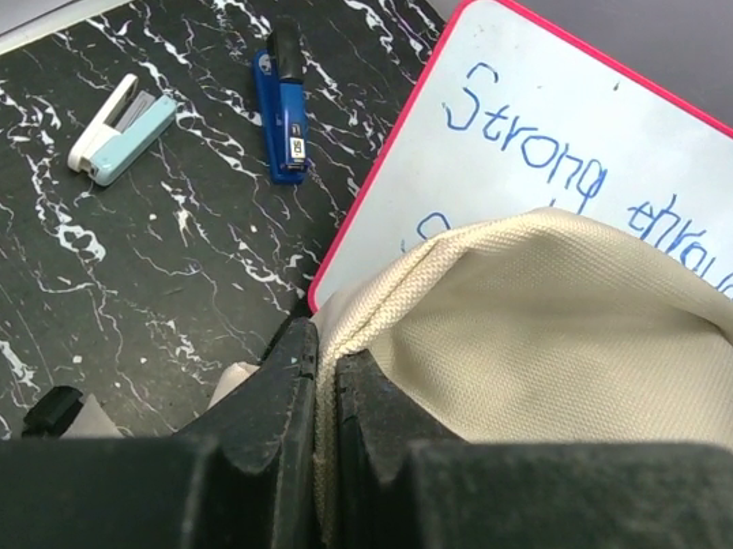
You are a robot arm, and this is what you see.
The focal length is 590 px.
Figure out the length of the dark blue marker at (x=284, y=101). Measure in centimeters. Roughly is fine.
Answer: 15 cm
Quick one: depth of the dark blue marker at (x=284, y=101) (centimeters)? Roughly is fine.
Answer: 56 cm
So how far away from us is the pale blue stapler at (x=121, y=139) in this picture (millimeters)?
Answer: 499 mm
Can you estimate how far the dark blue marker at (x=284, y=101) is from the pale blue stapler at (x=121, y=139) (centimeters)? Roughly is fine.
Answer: 15 cm
